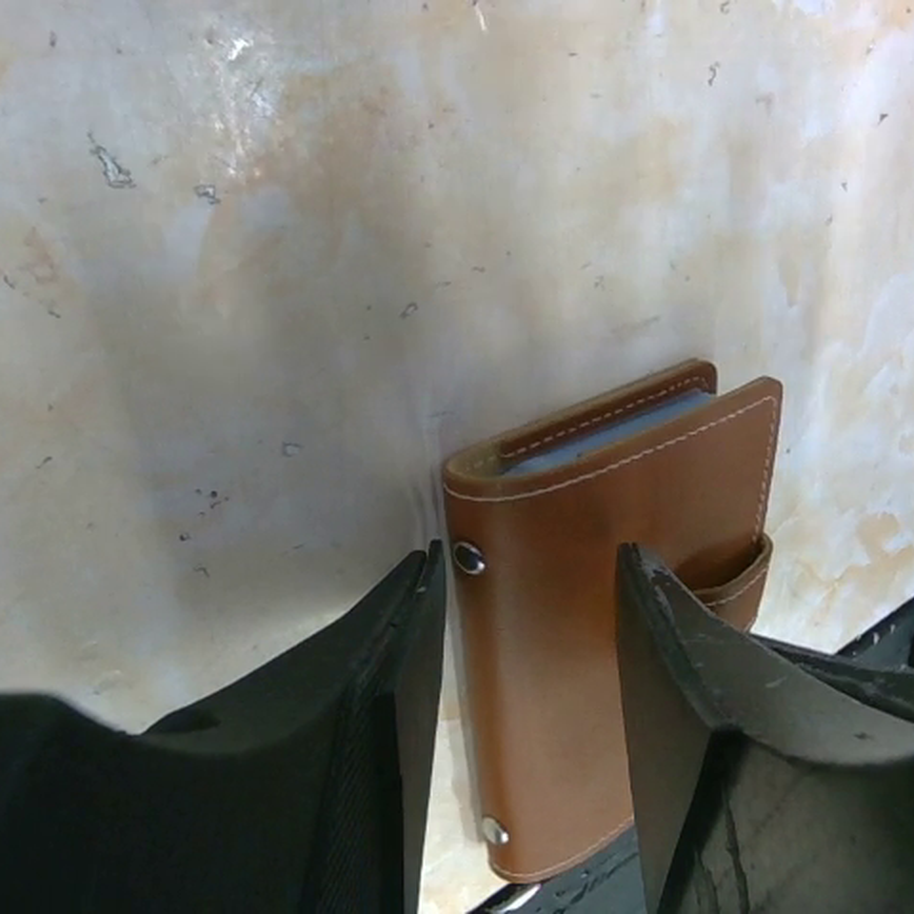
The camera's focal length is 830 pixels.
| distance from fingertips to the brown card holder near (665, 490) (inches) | 1.3 |
